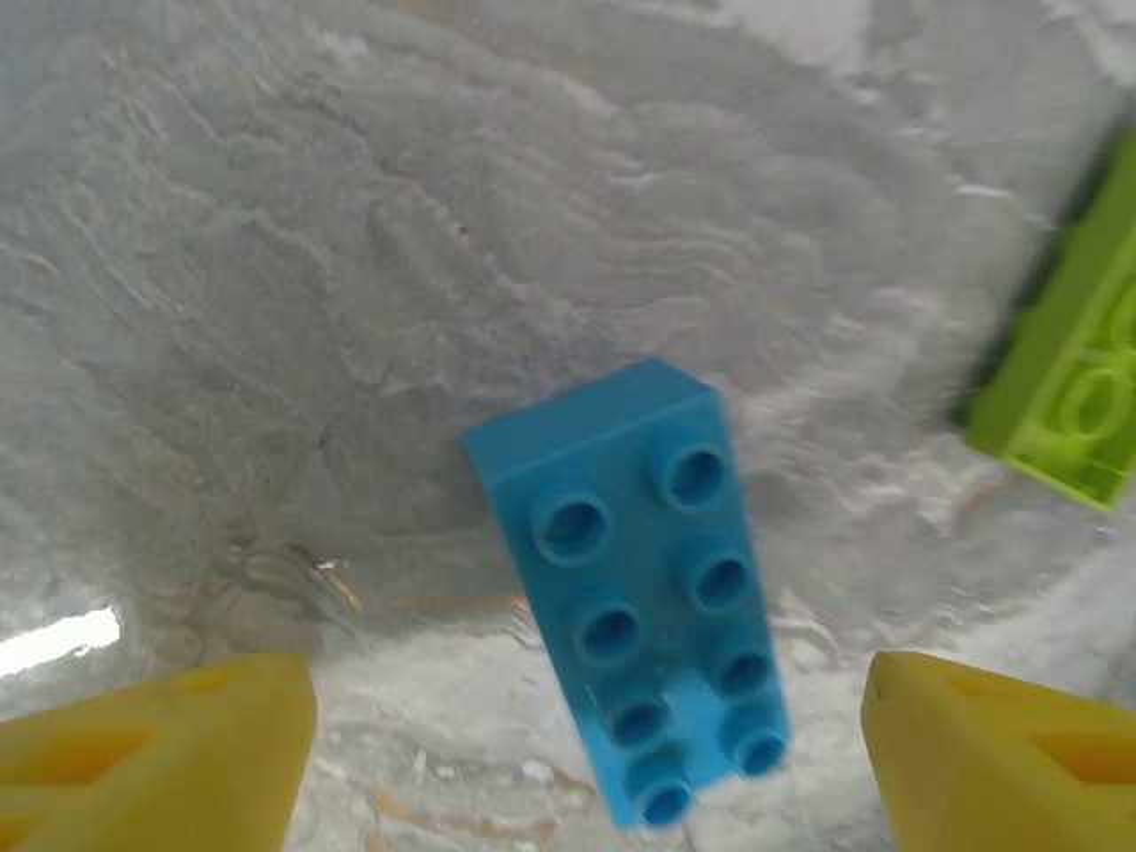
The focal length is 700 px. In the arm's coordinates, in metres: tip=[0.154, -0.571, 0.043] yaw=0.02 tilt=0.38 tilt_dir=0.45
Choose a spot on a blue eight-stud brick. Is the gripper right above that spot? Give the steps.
Blue eight-stud brick: pixel (639, 613)
Going straight down, the gripper lands at: (586, 688)
Error right in the image ≈ 0.007 m
Error up in the image ≈ 0.010 m
Image right, in the arm's axes = (cos(yaw), sin(yaw)) = (cos(0.02), sin(0.02)) = (1.000, 0.020)
Image up, in the arm's axes = (-sin(yaw), cos(yaw)) = (-0.020, 1.000)
Move = error right × image right + error up × image up = 0.007 × (1.000, 0.020) + 0.010 × (-0.020, 1.000) = (0.007, 0.010) m
Target = tip + move = (0.154, -0.571) + (0.007, 0.010) = (0.161, -0.561) m
Distance to move = √(0.007² + 0.010²) = 0.012 m
Lined up (within 0.02 m)? 0.012 < 0.02, so yes
